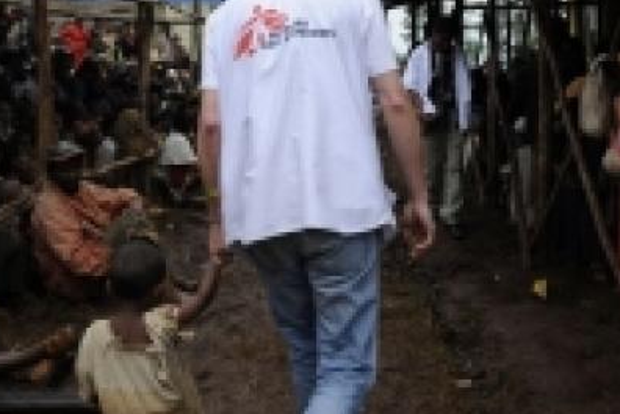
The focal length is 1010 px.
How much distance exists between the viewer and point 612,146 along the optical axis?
15.4 ft

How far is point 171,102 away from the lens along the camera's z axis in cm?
1341

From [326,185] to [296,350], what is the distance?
1.98 feet

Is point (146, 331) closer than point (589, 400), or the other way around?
point (146, 331)

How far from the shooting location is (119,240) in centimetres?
605

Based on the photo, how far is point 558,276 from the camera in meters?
6.59

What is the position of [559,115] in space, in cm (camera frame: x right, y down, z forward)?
(169, -62, 675)

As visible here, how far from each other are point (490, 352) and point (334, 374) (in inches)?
101

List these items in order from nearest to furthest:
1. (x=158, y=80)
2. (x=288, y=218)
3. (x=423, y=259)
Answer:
1. (x=288, y=218)
2. (x=423, y=259)
3. (x=158, y=80)

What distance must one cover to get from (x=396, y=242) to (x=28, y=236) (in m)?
3.81

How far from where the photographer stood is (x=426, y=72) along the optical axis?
833cm

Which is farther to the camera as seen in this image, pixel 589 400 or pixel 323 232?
pixel 589 400

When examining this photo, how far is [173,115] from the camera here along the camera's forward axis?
12437 mm

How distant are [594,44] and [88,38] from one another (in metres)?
11.4

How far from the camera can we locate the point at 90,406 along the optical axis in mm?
4253

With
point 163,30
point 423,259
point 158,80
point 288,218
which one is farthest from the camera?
point 163,30

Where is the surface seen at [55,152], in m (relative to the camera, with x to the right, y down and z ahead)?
(-1.45, -0.31, 5.82)

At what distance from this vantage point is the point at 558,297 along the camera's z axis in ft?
20.0

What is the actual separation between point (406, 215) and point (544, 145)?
4123 mm

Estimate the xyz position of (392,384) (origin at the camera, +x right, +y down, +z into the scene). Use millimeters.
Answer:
(396, 853, 4834)

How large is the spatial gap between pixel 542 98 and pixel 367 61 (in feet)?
13.8

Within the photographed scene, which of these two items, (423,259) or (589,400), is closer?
(589,400)

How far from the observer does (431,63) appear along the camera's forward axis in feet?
27.7
